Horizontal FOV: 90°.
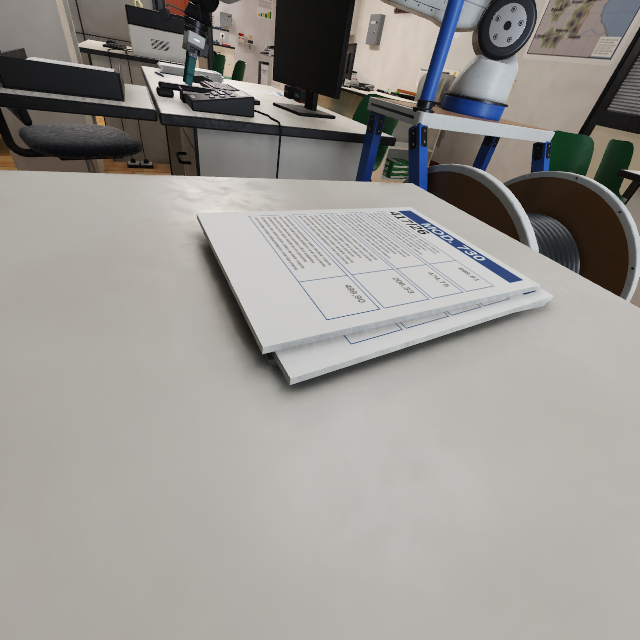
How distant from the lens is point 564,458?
18.9cm

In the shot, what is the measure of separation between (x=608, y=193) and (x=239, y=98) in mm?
1026

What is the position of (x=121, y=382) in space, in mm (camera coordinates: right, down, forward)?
(-114, 36, 182)

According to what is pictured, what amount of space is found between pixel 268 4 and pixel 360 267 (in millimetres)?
11145

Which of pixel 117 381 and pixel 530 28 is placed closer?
pixel 117 381

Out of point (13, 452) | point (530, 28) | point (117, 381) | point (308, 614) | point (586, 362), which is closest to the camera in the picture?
point (308, 614)

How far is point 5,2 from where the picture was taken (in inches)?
63.81

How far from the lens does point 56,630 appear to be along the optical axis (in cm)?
10.5

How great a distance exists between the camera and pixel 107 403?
17.1 cm

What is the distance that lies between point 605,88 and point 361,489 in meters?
4.080

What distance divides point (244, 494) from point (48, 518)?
0.077 metres

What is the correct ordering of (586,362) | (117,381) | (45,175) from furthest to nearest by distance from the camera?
(45,175) > (586,362) > (117,381)

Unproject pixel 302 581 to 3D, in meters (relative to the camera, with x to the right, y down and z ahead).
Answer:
(-0.007, 0.103, 0.125)

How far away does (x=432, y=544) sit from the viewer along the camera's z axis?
14.2cm

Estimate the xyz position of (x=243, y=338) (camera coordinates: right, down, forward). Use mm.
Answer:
(-54, 13, 225)

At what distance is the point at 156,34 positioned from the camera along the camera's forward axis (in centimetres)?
228.1

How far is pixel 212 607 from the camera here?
0.115 m

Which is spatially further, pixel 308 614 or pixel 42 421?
pixel 42 421

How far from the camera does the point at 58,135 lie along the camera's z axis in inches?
53.97

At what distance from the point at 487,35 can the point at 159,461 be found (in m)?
1.118

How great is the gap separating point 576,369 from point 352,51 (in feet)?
13.998

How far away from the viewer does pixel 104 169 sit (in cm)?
244.7

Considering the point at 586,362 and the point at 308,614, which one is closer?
the point at 308,614
